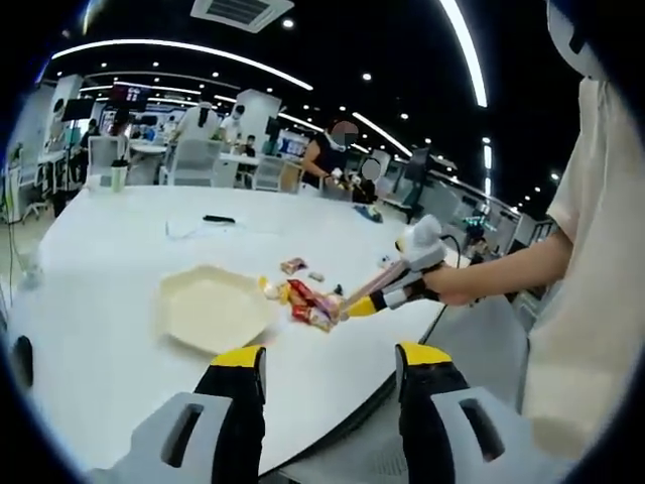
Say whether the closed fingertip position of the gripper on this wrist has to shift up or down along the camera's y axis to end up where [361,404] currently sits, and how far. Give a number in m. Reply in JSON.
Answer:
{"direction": "down", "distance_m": 0.186}

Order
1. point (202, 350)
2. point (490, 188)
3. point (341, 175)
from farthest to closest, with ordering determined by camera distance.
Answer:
point (490, 188), point (341, 175), point (202, 350)

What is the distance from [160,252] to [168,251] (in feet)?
0.074

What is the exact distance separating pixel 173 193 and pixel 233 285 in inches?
28.37

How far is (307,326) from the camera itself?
0.388m

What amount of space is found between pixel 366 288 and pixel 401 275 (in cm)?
6.4

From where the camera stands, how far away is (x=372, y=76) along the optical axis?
2.828 meters

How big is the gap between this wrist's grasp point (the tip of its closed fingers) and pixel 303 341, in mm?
255

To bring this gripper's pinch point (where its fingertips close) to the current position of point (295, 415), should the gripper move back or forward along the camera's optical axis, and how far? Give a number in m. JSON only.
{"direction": "forward", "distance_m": 0.091}

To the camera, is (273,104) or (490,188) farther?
(273,104)

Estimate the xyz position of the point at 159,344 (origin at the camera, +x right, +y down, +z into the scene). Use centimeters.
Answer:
(-24.9, 14.4, 22.2)

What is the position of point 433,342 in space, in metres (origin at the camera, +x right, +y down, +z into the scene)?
(0.240, 0.211, 0.402)

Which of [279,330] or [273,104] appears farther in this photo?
[273,104]

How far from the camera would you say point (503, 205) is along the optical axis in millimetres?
4024

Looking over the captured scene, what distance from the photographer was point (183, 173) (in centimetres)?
150.5

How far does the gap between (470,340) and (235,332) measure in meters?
0.413

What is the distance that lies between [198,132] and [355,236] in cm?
192.4

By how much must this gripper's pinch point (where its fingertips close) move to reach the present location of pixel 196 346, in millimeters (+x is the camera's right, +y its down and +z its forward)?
(-181, 88, 113)

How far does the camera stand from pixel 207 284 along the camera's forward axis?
14.84 inches

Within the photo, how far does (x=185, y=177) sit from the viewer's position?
154.4cm

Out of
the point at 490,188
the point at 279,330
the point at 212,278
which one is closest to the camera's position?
the point at 279,330

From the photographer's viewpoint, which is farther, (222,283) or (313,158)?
(313,158)

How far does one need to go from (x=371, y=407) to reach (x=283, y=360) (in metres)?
0.158

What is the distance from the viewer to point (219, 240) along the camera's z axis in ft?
1.844

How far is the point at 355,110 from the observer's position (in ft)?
15.078

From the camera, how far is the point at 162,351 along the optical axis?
21.5 cm

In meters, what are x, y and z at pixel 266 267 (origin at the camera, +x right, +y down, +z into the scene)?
(-0.152, 0.051, 0.527)
